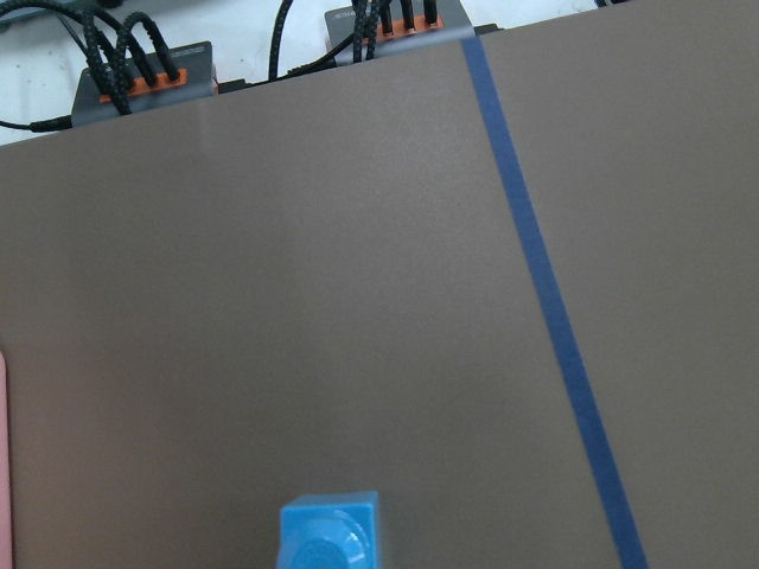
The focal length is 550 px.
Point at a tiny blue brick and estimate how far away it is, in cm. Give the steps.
Location: (327, 530)
Edges: (281, 530), (377, 530)
Size in the image = 377 - 281 = 96 px
Real size ≈ 3.1 cm
Depth = focal length · real size / size in the image = 550 · 3.1 / 96 = 17.8 cm
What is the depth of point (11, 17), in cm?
39.9
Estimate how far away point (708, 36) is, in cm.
27.0
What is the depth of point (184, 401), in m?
0.232
